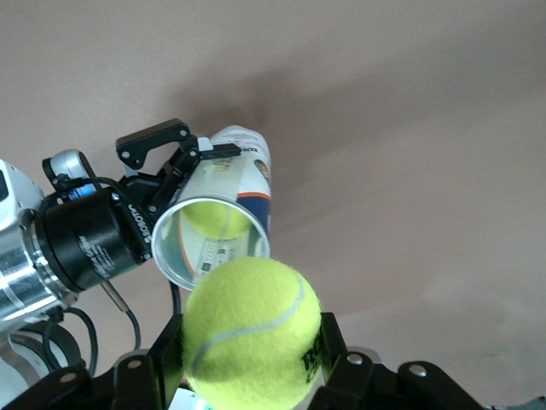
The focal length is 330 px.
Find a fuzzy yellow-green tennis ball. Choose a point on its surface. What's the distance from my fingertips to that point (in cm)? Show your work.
Where the fingertips would meet: at (253, 326), depth ≈ 16.4 cm
Fuzzy yellow-green tennis ball: at (251, 335), depth ≈ 12.1 cm
Ahead = object depth − fingertip depth = 12.1 − 16.4 = -4.3 cm
Right of the fingertips ≈ 0.2 cm
Down from the fingertips ≈ -1.2 cm
Total distance = √(ahead² + right² + down²) = √((-4.3)² + 0.2² + (-1.2)²) = 4.5 cm
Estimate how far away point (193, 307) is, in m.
0.137
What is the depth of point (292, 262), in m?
0.521
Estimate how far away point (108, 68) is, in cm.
39.4
